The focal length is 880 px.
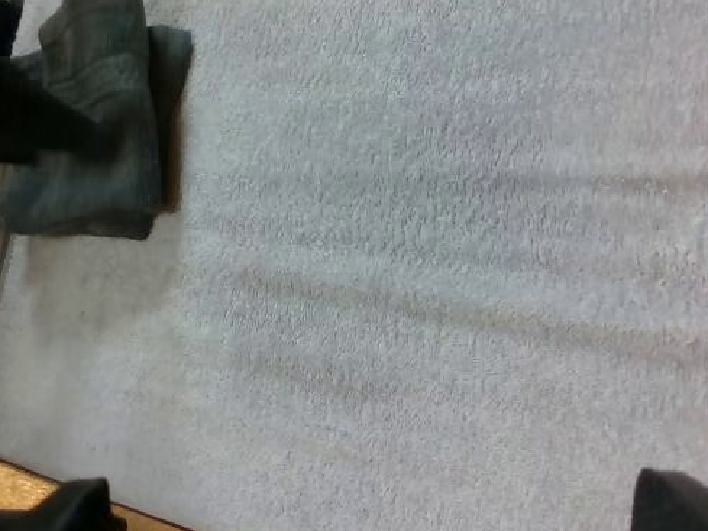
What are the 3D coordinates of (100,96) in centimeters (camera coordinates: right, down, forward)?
(-16.5, -11.0, 57.5)

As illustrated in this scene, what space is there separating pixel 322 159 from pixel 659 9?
19.3cm

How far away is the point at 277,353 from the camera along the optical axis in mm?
497

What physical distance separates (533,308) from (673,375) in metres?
0.069

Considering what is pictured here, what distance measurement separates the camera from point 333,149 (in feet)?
1.652

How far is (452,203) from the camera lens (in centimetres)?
44.7

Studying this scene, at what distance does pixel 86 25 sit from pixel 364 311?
28.0cm

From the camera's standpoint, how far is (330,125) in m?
0.509

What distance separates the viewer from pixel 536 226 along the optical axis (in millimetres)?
415

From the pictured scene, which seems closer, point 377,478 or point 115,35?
point 377,478

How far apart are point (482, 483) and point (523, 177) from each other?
14.5cm

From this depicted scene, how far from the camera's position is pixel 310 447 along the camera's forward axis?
46.8 centimetres

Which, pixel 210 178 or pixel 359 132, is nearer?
pixel 359 132

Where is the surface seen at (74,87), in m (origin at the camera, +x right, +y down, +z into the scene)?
(-0.191, -0.122, 0.606)

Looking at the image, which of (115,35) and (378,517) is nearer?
(378,517)

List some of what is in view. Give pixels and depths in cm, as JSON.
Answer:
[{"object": "towel", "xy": [97, 102], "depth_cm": 57.7}]

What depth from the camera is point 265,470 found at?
0.484 meters

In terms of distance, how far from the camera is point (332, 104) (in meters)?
0.512
